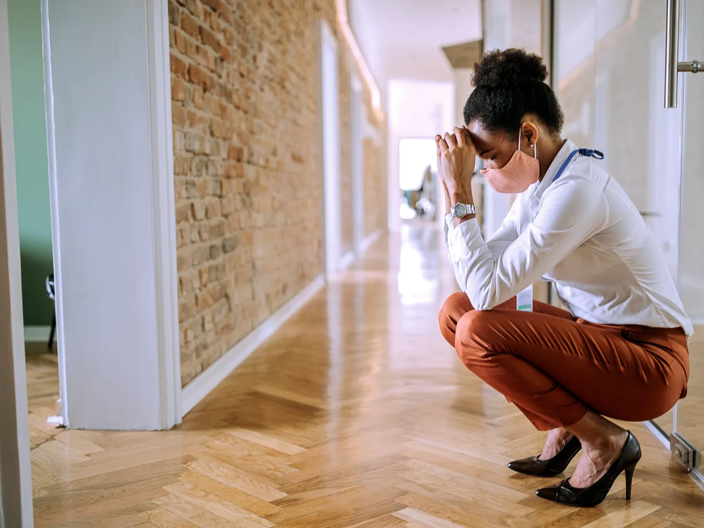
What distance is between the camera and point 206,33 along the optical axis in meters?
2.86

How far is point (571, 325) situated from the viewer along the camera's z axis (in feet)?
5.53

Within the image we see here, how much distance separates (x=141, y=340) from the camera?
2349 millimetres

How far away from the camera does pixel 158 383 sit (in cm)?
236

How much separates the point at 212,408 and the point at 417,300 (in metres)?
2.88

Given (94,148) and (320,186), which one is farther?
(320,186)

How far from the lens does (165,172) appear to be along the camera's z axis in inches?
92.2

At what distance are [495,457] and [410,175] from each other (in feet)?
71.7

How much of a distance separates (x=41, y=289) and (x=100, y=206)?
1849 millimetres

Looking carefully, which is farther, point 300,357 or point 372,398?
point 300,357

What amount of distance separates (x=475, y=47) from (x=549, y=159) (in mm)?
7897

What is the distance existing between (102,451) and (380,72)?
40.0 ft

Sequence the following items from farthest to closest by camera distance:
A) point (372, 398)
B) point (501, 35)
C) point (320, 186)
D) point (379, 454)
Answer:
1. point (320, 186)
2. point (501, 35)
3. point (372, 398)
4. point (379, 454)

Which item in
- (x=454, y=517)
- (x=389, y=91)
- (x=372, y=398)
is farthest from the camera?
(x=389, y=91)

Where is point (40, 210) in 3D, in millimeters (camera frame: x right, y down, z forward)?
(-1764, -304, 3873)

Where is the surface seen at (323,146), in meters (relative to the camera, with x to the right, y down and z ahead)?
(-0.26, -1.08, 6.24)

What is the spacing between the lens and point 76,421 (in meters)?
2.41

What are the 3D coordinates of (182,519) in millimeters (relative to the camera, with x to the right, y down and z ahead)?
(-426, 644, 1715)

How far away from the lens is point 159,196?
90.7 inches

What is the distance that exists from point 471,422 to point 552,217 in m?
1.08

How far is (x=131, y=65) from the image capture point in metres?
2.25

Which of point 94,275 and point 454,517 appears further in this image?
point 94,275

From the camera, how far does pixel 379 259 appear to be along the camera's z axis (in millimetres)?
8917
